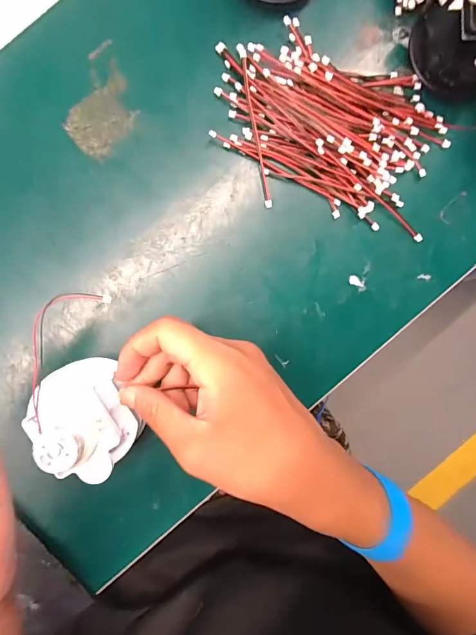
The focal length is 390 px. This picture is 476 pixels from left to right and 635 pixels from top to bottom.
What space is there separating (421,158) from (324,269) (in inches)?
4.30

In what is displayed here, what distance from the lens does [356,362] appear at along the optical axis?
0.981 ft

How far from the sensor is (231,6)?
0.27 m

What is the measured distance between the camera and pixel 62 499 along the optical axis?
0.29 meters

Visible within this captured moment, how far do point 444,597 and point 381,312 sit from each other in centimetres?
18.6

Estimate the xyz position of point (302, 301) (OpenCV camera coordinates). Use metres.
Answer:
(0.050, -0.012, 0.298)

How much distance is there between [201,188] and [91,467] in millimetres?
202

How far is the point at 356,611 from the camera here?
25.4 centimetres

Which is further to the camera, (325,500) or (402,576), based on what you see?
(402,576)

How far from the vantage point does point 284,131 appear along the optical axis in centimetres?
27.9

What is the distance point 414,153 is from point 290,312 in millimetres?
149

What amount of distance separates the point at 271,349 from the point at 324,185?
0.13m

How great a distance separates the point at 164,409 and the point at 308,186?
18.9 cm

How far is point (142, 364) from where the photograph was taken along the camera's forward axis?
0.23 meters

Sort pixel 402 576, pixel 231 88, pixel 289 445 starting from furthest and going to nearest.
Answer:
pixel 231 88 > pixel 402 576 > pixel 289 445

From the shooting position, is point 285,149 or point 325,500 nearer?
point 325,500

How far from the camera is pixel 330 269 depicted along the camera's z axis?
29.6cm

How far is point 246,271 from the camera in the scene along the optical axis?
29.6 centimetres

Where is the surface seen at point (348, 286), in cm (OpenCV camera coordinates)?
(8.5, -2.4, 29.7)

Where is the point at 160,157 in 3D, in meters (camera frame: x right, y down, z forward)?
(-0.057, -0.117, 0.283)

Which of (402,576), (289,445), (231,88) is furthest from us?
(231,88)

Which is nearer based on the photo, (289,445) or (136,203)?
(289,445)

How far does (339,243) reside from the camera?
0.29 m
